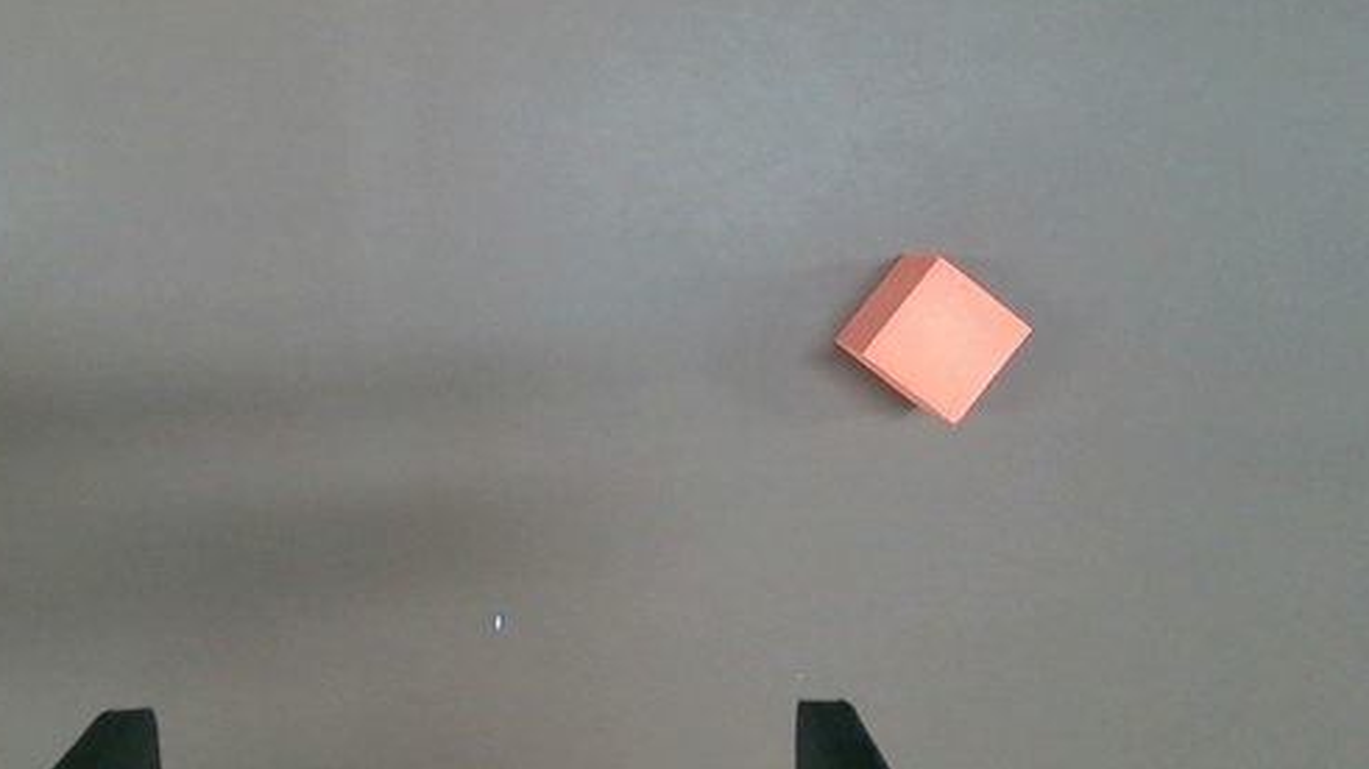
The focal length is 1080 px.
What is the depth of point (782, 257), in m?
0.587
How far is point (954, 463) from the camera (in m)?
0.594
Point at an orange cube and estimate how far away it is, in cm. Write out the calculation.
Pixel: (929, 327)
Opposite edges: (877, 290), (991, 380)
Span in the image = sqrt((991 - 877)^2 + (380 - 290)^2) = 145 px
Actual span ≈ 7.3 cm
Distance from the camera = focal length * actual span / span in the image = 1080 * 7.3 / 145 = 54.4 cm
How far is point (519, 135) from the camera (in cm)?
58.5
